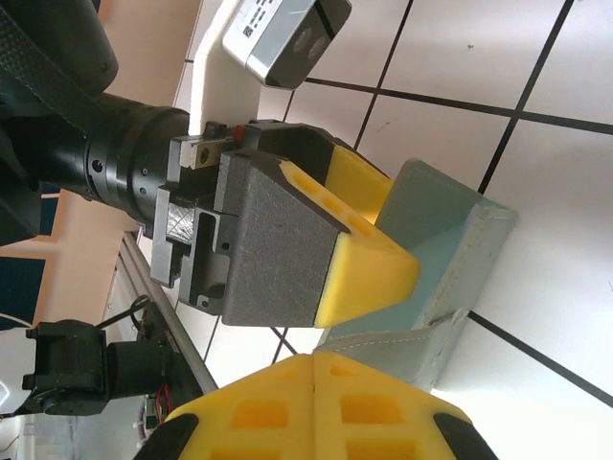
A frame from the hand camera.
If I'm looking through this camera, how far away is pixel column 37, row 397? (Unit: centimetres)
Roughly 34.5 cm.
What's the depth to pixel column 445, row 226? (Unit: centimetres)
That's 13.9 cm.
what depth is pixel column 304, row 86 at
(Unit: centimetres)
Approximately 32.3 cm.
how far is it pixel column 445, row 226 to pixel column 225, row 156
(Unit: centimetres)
Just about 8.2 cm.
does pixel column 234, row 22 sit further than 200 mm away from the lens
Nope.
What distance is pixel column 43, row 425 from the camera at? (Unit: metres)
It's about 0.713 m away.
